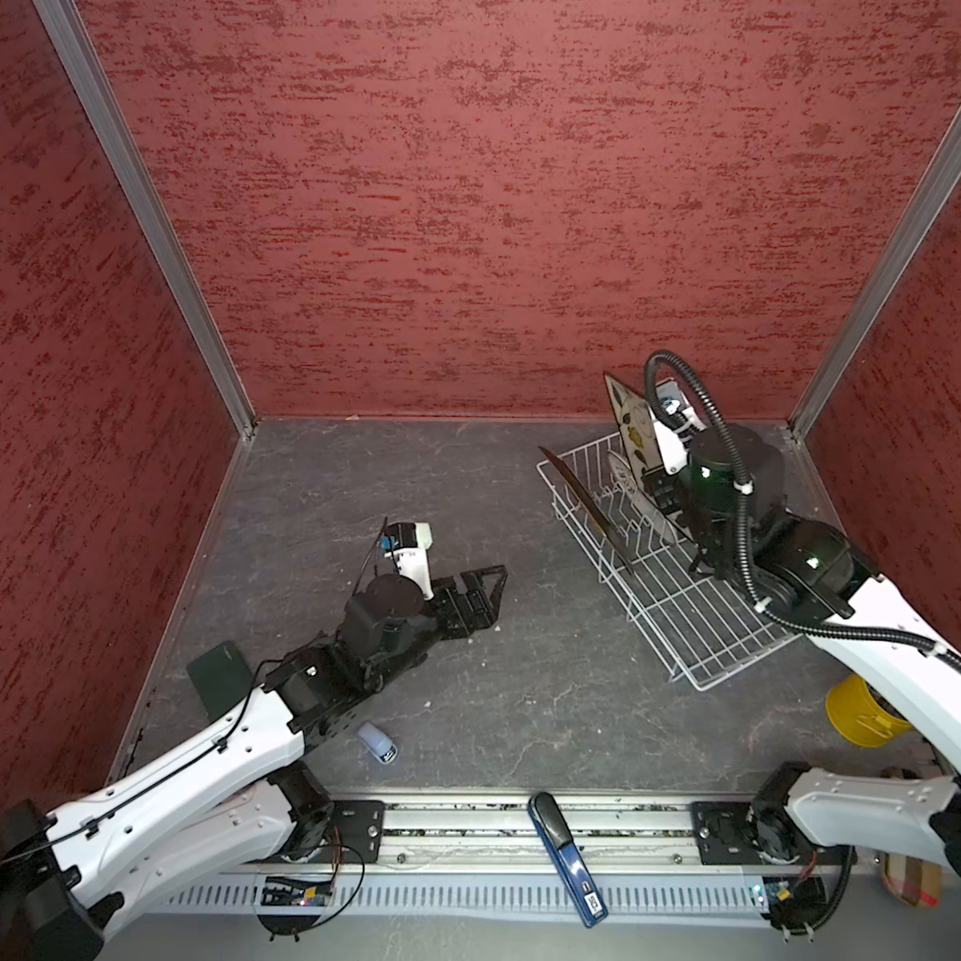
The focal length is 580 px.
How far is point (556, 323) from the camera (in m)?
1.089
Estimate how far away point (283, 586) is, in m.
0.991
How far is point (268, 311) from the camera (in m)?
1.079
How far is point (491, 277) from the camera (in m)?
1.011
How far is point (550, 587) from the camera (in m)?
0.992
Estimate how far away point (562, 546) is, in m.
1.051
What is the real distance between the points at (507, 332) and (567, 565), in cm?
45.2
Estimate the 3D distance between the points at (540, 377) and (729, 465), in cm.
77.0
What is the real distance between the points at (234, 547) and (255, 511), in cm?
8.5
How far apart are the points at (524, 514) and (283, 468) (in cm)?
49.8
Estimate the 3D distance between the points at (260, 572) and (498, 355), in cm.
59.9
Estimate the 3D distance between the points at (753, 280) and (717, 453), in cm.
70.2
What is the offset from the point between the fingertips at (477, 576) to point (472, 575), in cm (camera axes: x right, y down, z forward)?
-0.3, -1.8, -10.1
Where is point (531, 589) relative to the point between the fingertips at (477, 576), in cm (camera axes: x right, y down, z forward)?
8.3, 6.2, 23.4
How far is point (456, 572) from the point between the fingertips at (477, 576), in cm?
26.8
